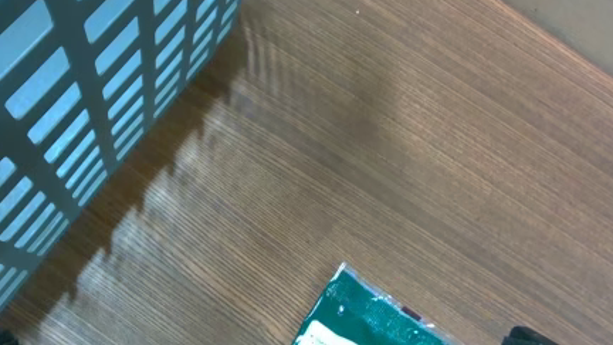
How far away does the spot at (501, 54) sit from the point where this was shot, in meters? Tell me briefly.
I'd estimate 0.440 metres.
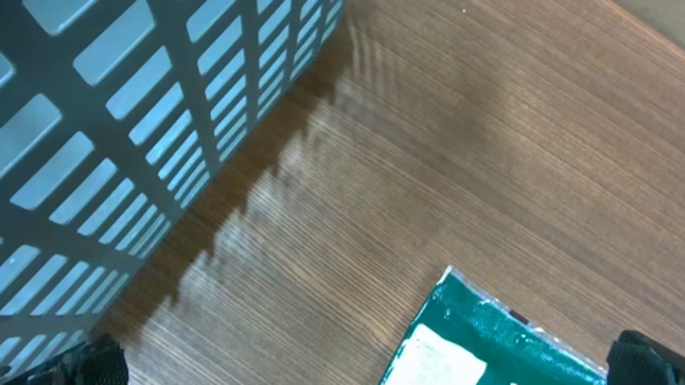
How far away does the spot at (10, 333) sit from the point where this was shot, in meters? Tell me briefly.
I'd estimate 0.182 metres.
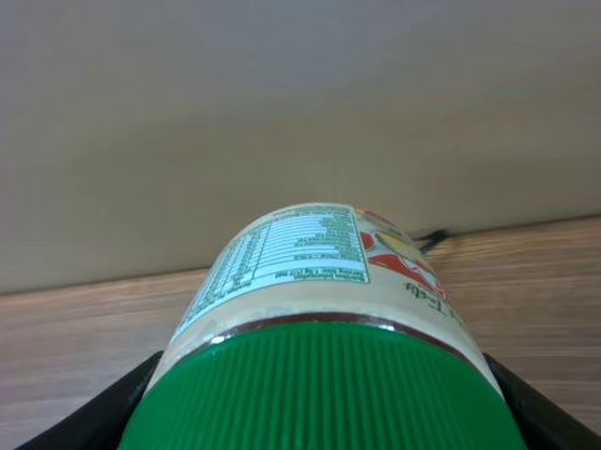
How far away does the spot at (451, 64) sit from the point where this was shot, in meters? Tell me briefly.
I'd estimate 0.177 metres.
